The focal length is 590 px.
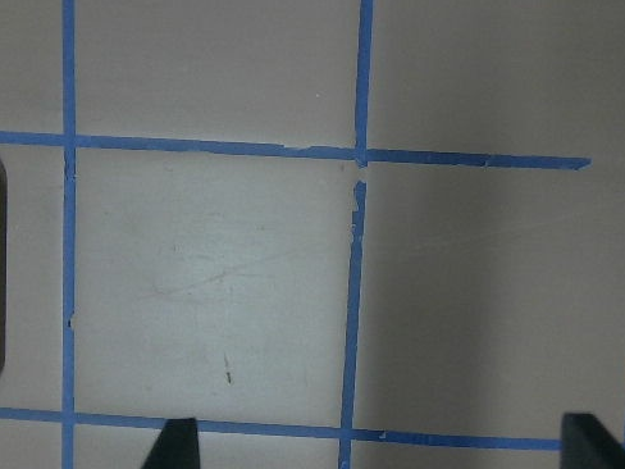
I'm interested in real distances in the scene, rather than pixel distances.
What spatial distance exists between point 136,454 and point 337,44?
1.277 feet

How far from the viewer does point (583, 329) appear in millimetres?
492

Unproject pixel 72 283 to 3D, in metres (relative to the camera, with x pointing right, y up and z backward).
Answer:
(-0.203, -0.042, -0.511)

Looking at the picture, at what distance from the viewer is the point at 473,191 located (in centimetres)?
48.1

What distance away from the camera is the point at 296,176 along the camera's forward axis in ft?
1.598

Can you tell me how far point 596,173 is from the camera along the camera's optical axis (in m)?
0.473

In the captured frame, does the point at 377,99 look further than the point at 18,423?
No

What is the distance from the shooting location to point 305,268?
0.498 metres

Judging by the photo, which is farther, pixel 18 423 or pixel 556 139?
pixel 18 423

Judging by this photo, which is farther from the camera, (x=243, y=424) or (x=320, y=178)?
(x=243, y=424)

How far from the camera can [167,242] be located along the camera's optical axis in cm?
50.1

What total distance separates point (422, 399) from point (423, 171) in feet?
0.636

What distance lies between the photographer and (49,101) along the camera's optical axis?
1.606 feet

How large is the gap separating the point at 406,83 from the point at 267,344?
0.245 m

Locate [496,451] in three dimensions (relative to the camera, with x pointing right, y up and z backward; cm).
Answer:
(15.8, -18.6, -51.1)

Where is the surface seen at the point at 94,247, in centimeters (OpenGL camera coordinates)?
(-18.3, -1.1, -50.5)

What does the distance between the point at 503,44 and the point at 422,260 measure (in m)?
0.185

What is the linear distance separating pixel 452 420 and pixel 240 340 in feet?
0.636

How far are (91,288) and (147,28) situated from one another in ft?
0.724

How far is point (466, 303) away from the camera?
494 mm

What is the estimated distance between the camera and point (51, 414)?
20.80 inches
